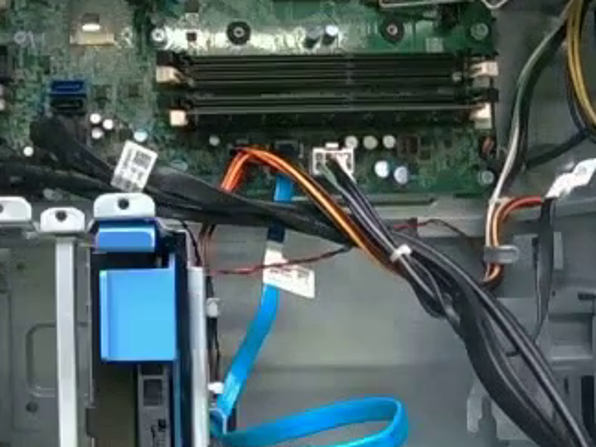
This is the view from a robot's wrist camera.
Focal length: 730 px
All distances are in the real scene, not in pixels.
Operator: Length of the straight line joining pixel (357, 372) and pixel (81, 276)? A rough figure will do.
Robot: ~20 cm
Operator: Estimate the real-world distance between pixel (304, 195) and pixel (571, 98). A rough figure will do.
Robot: ~14 cm
Operator: Along the optical axis, what's the offset from pixel (372, 436) to pixel (357, 372)? A rough figure will do.
Robot: ~19 cm
Operator: Can you tell me whether pixel (81, 276) or pixel (304, 195) is closer to the camera?
Robot: Pixel (81, 276)
Operator: Find out if pixel (372, 114) is farther than 20 cm from the camera
Robot: Yes
Operator: Is pixel (103, 260) nearer than 50 cm to the camera or not?
Robot: Yes
